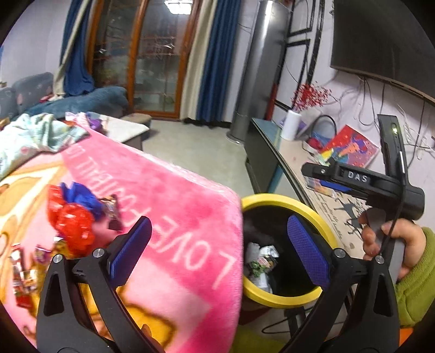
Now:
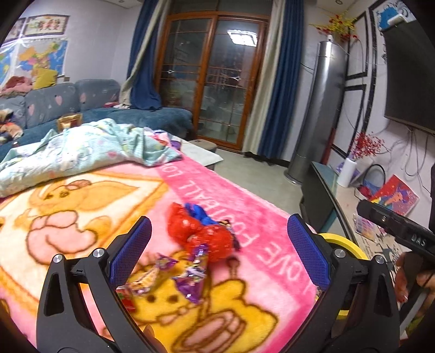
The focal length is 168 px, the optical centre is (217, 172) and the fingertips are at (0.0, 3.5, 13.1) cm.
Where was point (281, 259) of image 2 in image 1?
[176, 240]
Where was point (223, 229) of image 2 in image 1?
[79, 208]
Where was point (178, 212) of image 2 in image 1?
[52, 195]
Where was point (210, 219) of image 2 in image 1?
[86, 197]
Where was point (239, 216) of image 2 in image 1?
[132, 187]
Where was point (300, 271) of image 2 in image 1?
[206, 255]
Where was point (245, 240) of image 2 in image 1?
[131, 218]
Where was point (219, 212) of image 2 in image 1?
[109, 187]
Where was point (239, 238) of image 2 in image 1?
[124, 216]
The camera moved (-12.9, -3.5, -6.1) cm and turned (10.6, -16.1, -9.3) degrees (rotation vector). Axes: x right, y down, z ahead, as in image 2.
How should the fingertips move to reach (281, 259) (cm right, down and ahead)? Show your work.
Match in image 1: (176, 240)
Lens distortion: too large to triangulate
Depth by eye ≈ 25.7 cm
Right of the camera ≈ 11.5 cm
Down from the camera ≈ 15.7 cm
Offset = (right, down, depth) − fingertips = (11.5, 15.7, 25.7) − (0.0, 3.5, 13.1) = (11.5, 12.2, 12.6) cm
Between the fingers? no
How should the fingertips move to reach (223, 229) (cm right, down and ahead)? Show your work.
Match in image 1: (79, 208)
Lens distortion: too large to triangulate
Depth by eye ≈ 23.5 cm
Right of the camera ≈ 1.0 cm
Down from the camera ≈ 8.2 cm
Offset = (right, down, depth) − fingertips = (1.0, 8.2, 23.5) − (0.0, 3.5, 13.1) = (1.0, 4.7, 10.4) cm
Between the fingers? no
